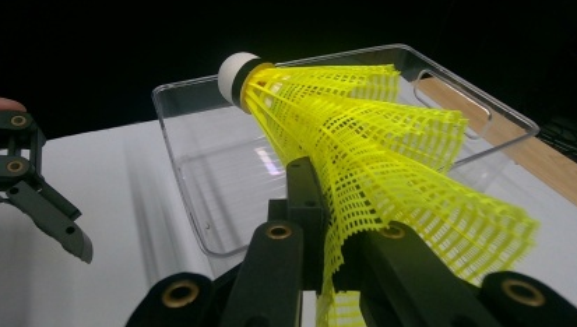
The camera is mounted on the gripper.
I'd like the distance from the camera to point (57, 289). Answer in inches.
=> I'd say 7.7 inches.
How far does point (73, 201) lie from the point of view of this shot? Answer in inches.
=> Roughly 9.6 inches.
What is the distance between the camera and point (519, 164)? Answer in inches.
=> Its depth is about 13.3 inches.
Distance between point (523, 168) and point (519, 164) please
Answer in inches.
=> I get 0.3 inches.
